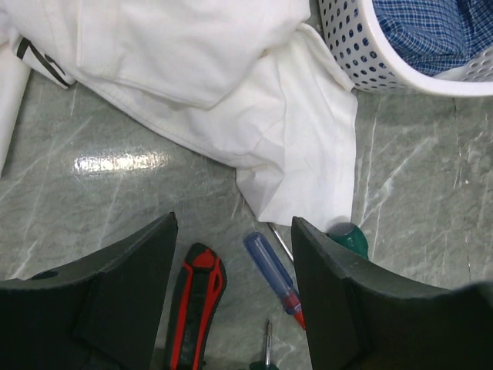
forward reach from fingertips to the white basket located at (x=357, y=42): 0.168 m
approach-axis distance from the gripper tips to the cloth located at (x=435, y=35): 0.195 m
sideways alignment to the white basket located at (x=357, y=42): Right: 0.095 m
the cloth located at (x=435, y=35) left or right of hand: Right
